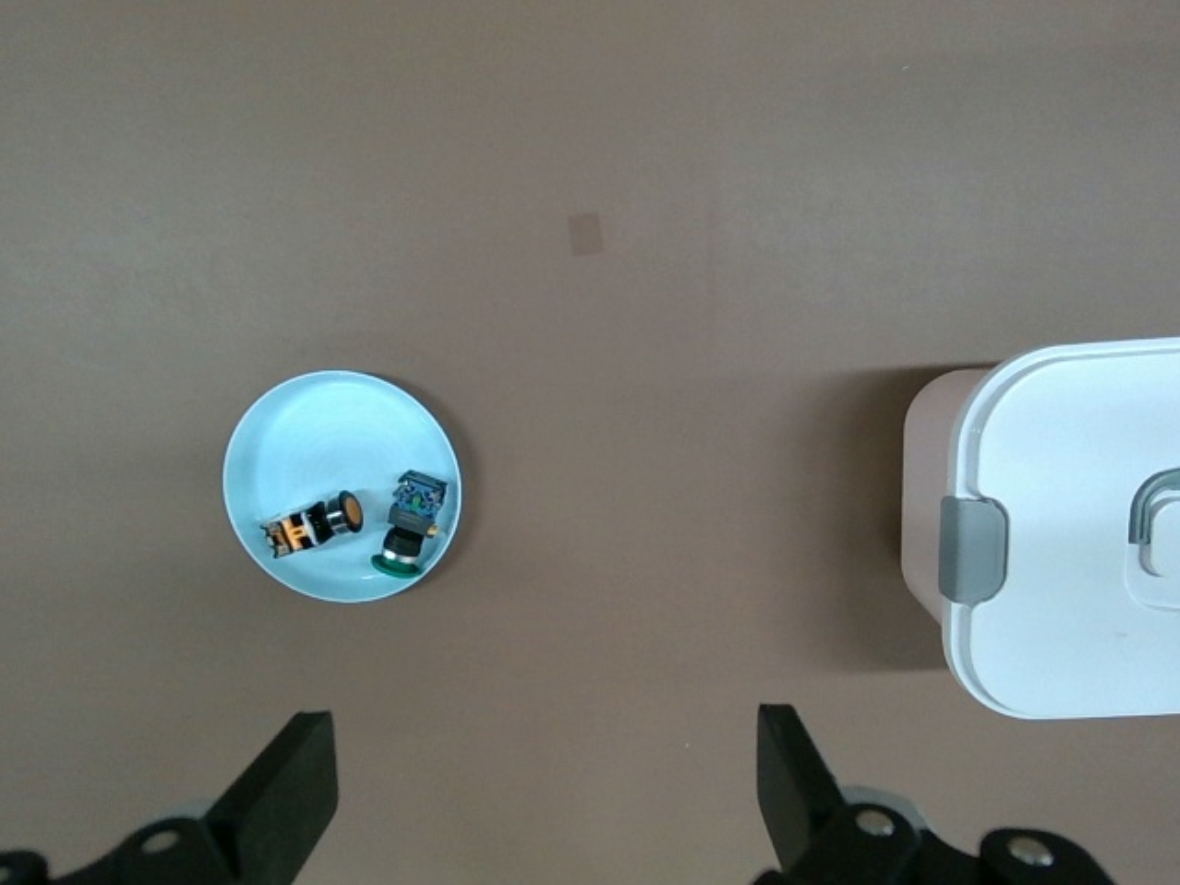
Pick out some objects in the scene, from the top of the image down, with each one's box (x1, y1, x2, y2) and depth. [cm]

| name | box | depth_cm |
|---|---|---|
| white storage box | [902, 339, 1180, 719] | 41.9 |
| light blue plate | [223, 371, 463, 603] | 56.5 |

